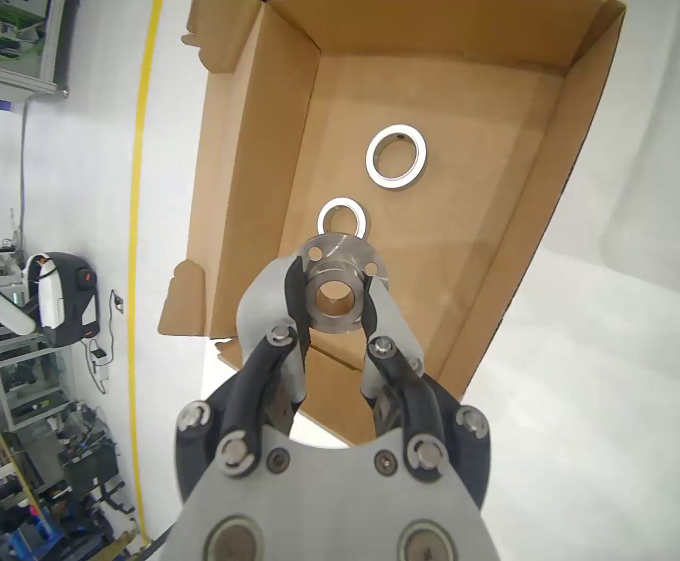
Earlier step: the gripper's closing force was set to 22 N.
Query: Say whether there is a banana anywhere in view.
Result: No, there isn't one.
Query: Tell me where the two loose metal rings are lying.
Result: The two metal rings are lying in the open cardboard box.
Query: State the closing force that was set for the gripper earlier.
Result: The gripper's closing force was set to 22 N.
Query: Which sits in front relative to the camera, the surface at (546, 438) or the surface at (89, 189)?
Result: the surface at (546, 438)
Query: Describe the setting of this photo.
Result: A workshop or lab with a pale floor
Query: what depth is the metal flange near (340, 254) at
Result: 132 mm
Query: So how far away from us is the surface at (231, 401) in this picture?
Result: 68 mm
